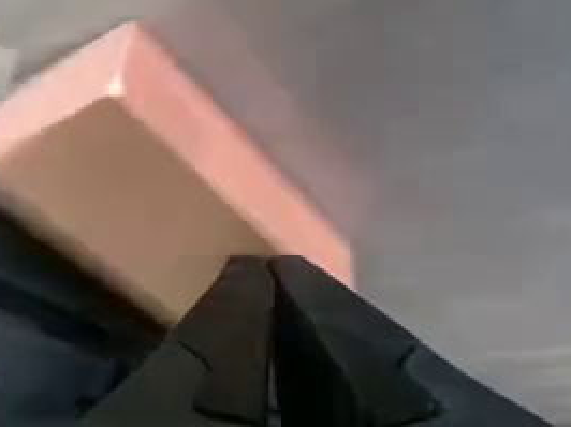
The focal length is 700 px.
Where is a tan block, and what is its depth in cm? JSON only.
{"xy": [114, 157], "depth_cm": 9.6}
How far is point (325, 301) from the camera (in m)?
0.08
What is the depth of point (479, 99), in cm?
9.3
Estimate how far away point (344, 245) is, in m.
0.13
